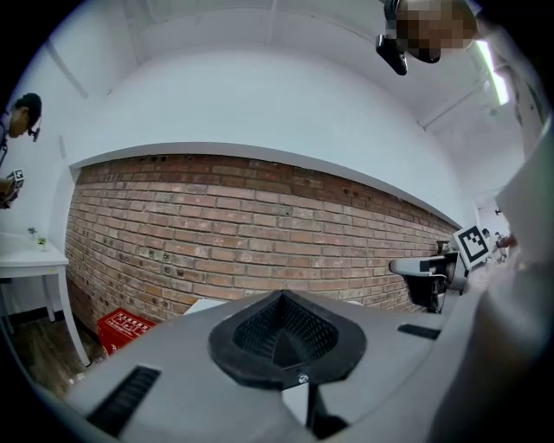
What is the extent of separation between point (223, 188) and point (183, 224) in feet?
0.842

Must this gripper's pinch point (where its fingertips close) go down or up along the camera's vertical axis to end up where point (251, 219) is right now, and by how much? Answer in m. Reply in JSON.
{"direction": "up", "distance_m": 0.070}

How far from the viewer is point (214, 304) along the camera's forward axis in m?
0.459

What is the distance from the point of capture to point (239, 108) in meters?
0.513

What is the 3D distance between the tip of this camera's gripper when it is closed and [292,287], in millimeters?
528

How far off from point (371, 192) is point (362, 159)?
0.859ft

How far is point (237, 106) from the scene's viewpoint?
514 millimetres

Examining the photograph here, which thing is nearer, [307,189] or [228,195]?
[228,195]

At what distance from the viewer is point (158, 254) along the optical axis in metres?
0.486

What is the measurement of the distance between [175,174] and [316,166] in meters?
0.728

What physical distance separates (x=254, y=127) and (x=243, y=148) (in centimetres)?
11.7

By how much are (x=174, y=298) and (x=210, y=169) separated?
66.0cm

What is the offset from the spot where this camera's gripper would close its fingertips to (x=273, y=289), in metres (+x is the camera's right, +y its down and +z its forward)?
(-0.035, 0.250, 0.446)

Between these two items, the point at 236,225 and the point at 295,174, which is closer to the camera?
the point at 236,225

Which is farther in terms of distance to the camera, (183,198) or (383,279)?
(383,279)

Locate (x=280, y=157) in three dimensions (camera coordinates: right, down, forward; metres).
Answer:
(0.004, -0.303, 0.558)

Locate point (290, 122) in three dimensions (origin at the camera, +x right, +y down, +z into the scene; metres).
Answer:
(0.055, -0.494, 0.545)

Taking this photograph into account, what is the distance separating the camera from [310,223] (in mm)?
634

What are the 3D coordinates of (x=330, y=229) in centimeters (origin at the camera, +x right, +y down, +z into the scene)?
(26.4, 3.5, 64.8)

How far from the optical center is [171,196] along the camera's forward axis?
0.537m

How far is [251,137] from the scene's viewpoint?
0.498 m

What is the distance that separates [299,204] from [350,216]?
0.309 metres

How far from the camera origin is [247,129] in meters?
0.502

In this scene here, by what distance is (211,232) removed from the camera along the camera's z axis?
21.66 inches

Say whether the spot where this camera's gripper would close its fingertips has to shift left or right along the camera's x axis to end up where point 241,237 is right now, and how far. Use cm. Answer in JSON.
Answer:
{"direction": "left", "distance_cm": 17.9}
